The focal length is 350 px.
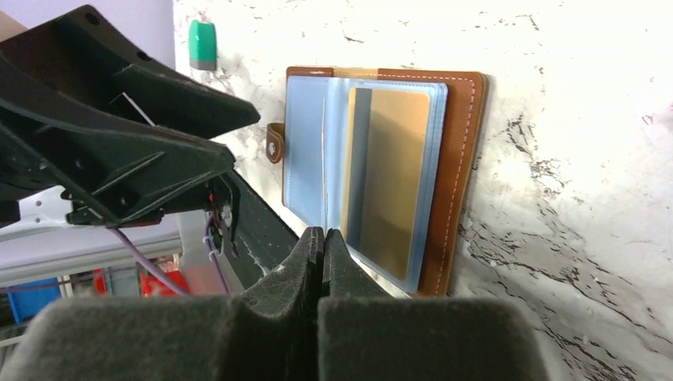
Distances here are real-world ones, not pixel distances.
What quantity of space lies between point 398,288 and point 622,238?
9.2 cm

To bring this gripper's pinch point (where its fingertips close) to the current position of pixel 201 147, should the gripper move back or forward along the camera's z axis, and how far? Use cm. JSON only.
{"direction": "forward", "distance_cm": 3.1}

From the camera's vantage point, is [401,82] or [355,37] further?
[355,37]

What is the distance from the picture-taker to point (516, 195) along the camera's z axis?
12.2 centimetres

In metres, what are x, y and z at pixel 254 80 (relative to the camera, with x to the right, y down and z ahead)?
(-0.076, -0.101, 0.310)

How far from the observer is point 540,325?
120 millimetres

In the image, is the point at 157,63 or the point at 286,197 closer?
the point at 157,63

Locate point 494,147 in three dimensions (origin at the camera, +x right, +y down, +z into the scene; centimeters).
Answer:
(5.7, -1.7, 12.7)

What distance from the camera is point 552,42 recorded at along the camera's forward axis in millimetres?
107

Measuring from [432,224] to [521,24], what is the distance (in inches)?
3.13

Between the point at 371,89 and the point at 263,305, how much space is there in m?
0.120

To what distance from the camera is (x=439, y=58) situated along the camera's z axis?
14.2cm

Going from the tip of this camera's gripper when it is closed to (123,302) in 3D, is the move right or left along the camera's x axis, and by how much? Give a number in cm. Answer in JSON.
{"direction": "left", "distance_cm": 1.6}

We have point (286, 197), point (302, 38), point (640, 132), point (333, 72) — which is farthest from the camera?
point (286, 197)

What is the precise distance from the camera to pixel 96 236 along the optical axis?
65.1 cm

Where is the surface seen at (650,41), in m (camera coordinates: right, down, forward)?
(0.080, -0.039, 0.088)

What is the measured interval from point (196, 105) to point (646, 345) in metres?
0.235

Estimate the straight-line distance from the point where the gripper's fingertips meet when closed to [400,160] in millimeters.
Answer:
46

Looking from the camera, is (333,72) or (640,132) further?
(333,72)

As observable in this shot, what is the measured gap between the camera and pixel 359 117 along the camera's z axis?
0.171 metres

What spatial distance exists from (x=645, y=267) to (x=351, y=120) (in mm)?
128

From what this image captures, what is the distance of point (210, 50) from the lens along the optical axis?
38.7 cm

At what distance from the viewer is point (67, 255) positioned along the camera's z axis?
634 mm

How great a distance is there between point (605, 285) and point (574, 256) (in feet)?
0.036

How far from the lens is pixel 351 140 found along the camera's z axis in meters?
0.180

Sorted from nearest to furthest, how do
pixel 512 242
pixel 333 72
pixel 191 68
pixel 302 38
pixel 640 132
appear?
pixel 640 132
pixel 512 242
pixel 333 72
pixel 302 38
pixel 191 68

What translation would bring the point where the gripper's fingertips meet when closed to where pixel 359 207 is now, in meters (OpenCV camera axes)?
(0.016, -0.011, 0.032)
